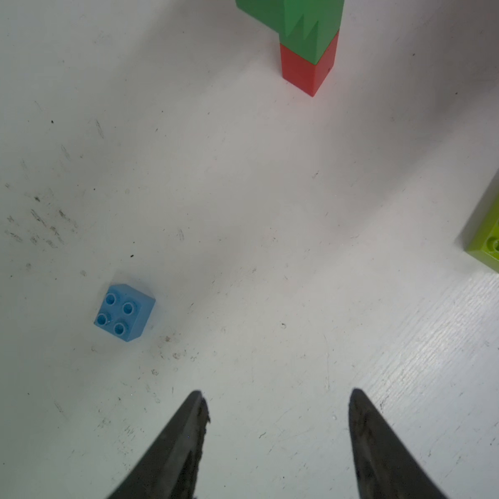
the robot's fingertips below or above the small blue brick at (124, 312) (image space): Below.
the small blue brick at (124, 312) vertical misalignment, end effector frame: 52 mm down.
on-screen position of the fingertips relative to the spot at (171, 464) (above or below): Above.
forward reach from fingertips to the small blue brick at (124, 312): 108 mm.
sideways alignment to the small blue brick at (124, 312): 119 mm to the left.
